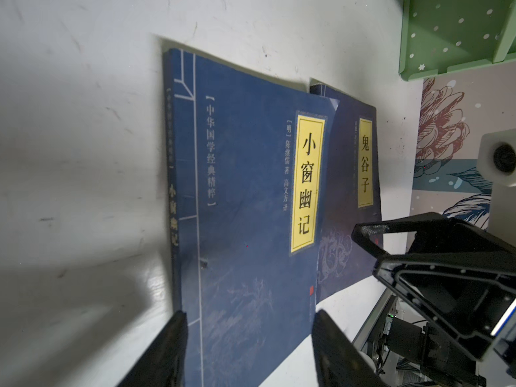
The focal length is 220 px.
end effector line-up move for the navy book located at [249, 128] (m; count right and down as positive) = [0.001, -0.063]
the navy book located at [249, 128] forward distance from tips along the approach axis (m) = 0.062
the yellow label located at [311, 126] side-to-side offset from the fingertips (m; positive means right) = 0.046
end effector to the yellow label located at [311, 126] axial (m) = 0.100
